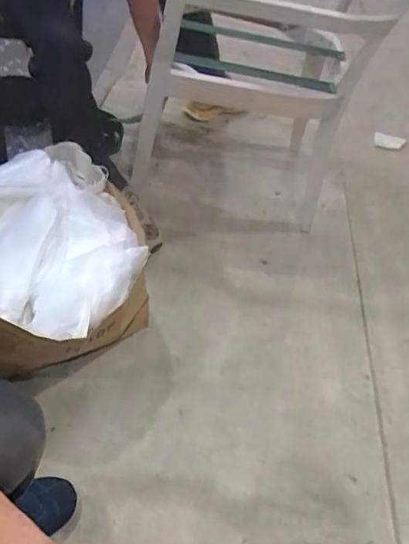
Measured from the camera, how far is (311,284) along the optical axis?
1.420 m

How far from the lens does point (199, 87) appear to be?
1171 millimetres

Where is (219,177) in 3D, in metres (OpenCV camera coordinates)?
(0.042, -0.293, 1.611)

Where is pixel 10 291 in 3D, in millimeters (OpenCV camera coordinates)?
(-361, 37, 925)

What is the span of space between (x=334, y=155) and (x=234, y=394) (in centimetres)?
103.2

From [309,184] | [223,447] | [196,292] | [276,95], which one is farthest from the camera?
[309,184]

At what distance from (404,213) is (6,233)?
1236mm

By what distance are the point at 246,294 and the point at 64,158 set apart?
0.569 metres

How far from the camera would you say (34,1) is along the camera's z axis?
106.8 centimetres

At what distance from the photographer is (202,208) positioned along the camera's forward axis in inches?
60.46

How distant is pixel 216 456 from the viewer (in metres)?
1.028

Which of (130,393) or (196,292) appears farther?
(196,292)

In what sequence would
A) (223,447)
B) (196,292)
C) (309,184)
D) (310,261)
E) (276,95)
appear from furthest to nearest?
(309,184) → (310,261) → (196,292) → (276,95) → (223,447)

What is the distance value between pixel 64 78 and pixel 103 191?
33.7 cm

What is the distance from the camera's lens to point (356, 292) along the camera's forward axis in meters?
1.435

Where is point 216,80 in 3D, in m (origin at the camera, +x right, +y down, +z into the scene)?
(0.024, -0.434, 1.179)

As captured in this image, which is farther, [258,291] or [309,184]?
[309,184]

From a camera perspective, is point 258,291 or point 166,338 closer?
point 166,338

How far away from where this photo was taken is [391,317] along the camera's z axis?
140.5 cm

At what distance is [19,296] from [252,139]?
46.23 inches

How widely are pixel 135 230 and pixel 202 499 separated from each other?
0.557 metres

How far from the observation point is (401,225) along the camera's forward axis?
1.650m

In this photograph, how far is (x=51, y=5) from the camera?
1072 millimetres
